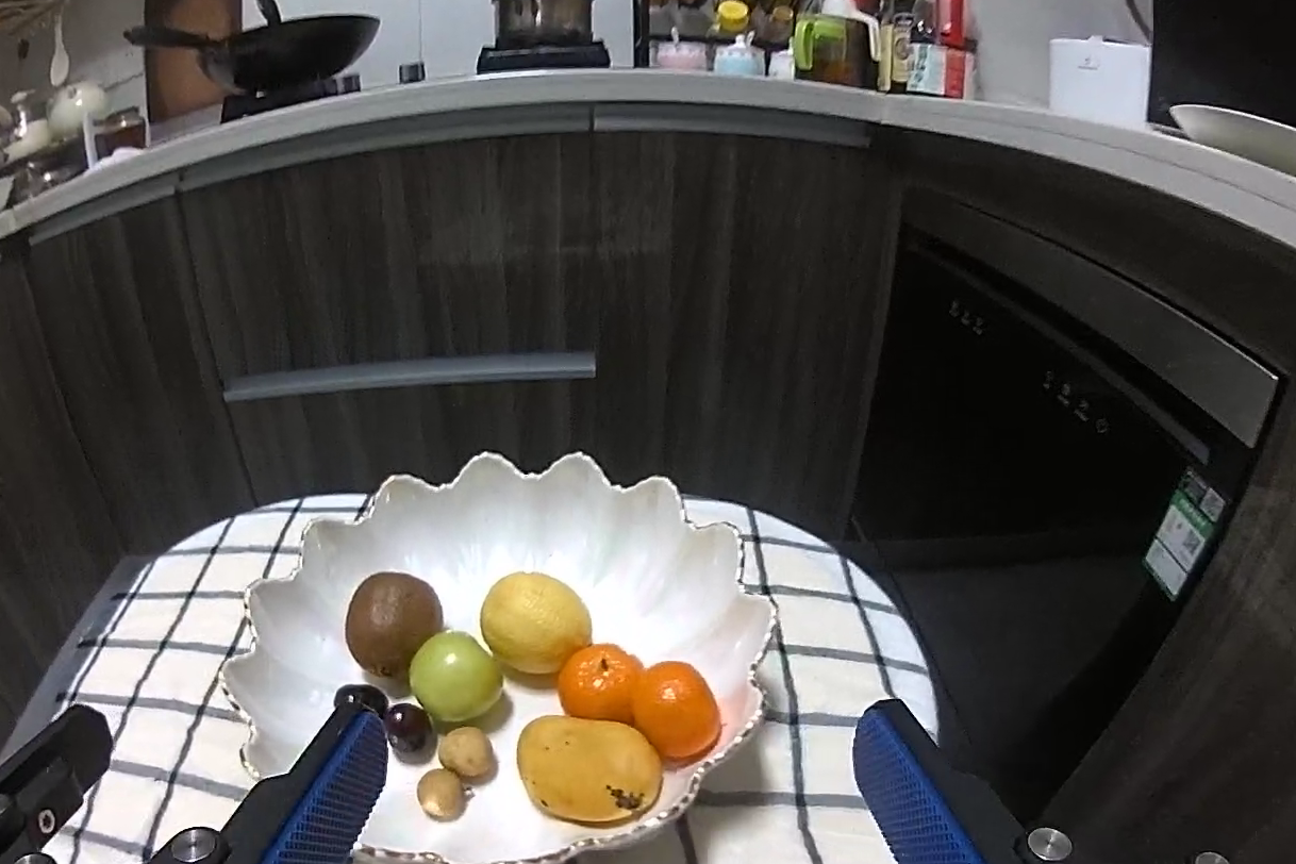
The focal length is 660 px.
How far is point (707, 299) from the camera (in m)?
0.836
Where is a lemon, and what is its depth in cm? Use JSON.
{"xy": [534, 620], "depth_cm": 33.6}
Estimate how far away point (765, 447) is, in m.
0.974
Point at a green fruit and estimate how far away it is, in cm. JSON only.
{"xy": [451, 674], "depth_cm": 31.4}
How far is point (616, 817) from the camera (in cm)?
26.6
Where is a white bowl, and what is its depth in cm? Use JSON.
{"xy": [659, 587], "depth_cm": 39.3}
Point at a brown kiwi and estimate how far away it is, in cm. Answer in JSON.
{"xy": [393, 611], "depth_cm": 33.9}
